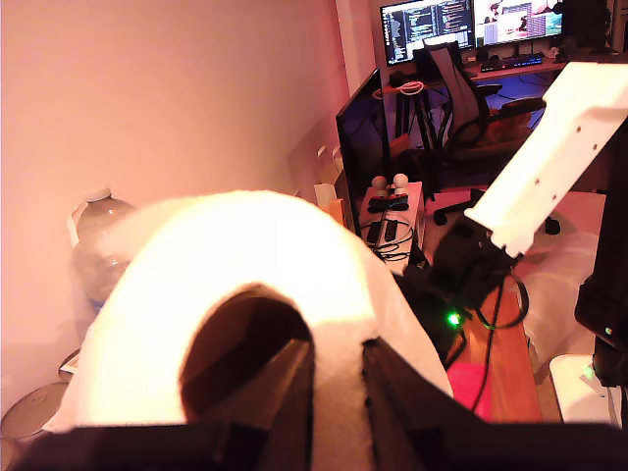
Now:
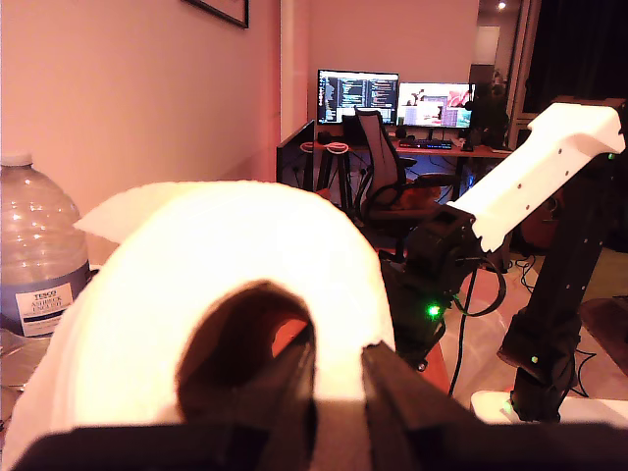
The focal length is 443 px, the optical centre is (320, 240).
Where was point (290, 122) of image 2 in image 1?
[357, 72]
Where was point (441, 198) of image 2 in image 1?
[533, 124]
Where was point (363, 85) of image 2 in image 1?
[432, 12]
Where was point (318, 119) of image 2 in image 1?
[387, 60]
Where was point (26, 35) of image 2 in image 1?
[83, 75]
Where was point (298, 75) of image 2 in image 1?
[358, 19]
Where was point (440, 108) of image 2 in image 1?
[523, 18]
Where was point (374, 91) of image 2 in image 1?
[445, 16]
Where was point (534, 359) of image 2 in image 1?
[607, 330]
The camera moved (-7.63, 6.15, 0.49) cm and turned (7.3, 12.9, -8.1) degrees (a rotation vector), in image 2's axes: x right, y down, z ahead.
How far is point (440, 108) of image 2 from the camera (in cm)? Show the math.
Match in image 1: (523, 18)
Lens distortion: small
Without the rotation = (523, 18) rotated by (-7.3, -12.9, 8.1) degrees = (427, 118)
Disparity in x = 427 - 440 = -13 px
Pixels from centre = 427 - 320 = 107 px
Depth = (focal length * move right - pixels from centre * move ahead) / disparity = (443 * (-7.63) - 107 * 0.49) / (-13) = (-3380.09 - 52.43) / (-13) = -3432.52 / (-13) = 264.0 cm
